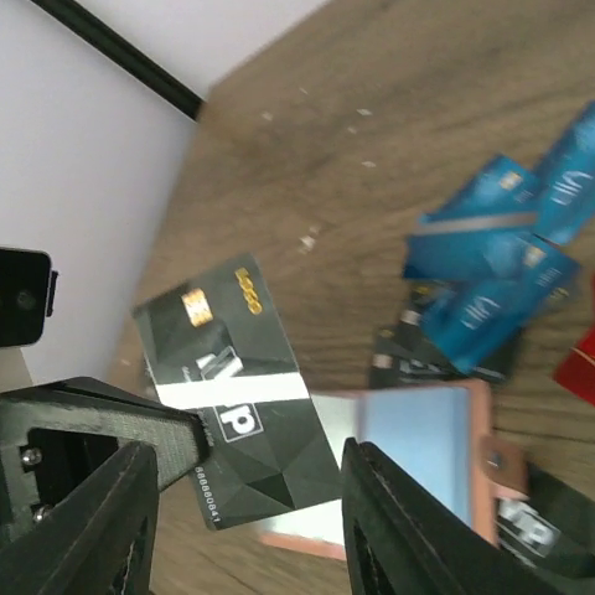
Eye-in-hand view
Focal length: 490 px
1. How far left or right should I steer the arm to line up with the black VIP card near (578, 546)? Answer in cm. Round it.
15 centimeters to the right.
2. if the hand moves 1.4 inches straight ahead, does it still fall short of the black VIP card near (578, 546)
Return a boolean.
True
